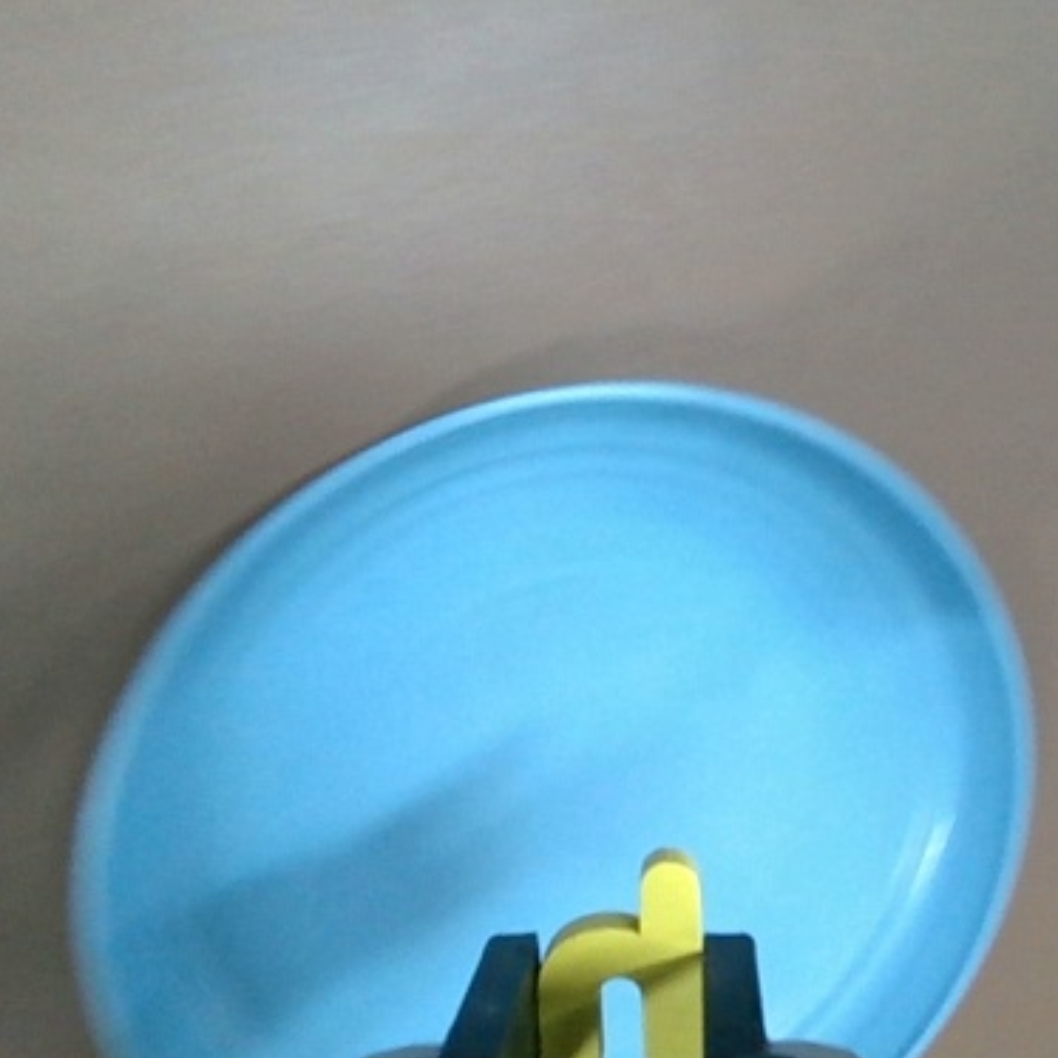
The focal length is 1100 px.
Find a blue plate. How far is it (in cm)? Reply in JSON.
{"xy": [582, 628], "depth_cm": 23.1}
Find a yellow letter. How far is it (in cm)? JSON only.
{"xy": [659, 945], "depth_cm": 14.5}
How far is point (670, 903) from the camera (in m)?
0.145
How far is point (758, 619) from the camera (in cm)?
24.4
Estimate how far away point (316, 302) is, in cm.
20.2
